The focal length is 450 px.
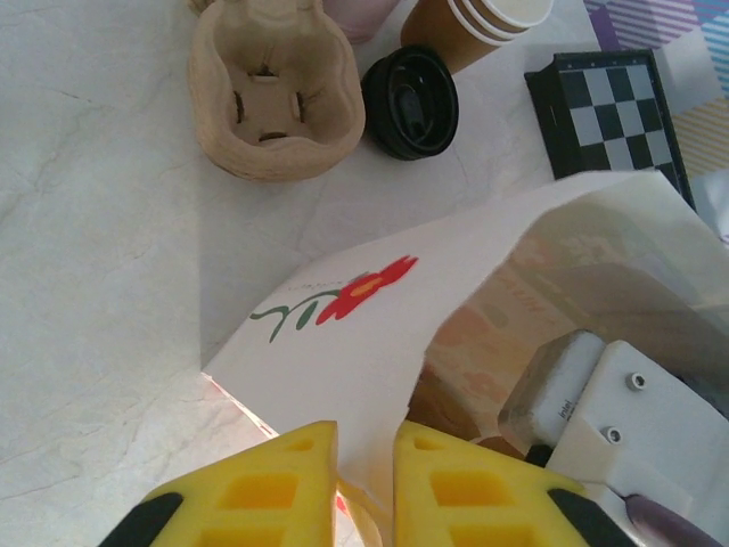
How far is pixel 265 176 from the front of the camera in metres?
0.29

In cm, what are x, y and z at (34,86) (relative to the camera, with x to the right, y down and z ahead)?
(-21.1, -12.3, 28.8)

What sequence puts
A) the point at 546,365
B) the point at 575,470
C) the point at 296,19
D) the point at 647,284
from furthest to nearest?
the point at 296,19 → the point at 647,284 → the point at 546,365 → the point at 575,470

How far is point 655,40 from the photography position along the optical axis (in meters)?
0.58

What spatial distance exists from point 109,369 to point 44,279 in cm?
6.9

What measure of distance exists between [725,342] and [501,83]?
0.39 m

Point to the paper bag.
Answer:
[341, 348]

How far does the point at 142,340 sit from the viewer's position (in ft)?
0.98

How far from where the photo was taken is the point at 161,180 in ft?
1.04

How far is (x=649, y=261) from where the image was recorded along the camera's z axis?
160 mm

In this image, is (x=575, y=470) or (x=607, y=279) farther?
(x=607, y=279)

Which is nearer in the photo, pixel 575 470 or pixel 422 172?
pixel 575 470

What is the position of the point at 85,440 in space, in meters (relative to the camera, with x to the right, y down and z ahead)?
(-0.172, 0.104, 0.279)

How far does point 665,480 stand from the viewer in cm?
12.6

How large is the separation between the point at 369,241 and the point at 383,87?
124mm

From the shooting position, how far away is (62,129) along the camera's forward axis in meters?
0.29

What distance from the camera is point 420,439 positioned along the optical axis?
0.264ft

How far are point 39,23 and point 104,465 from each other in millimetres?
292
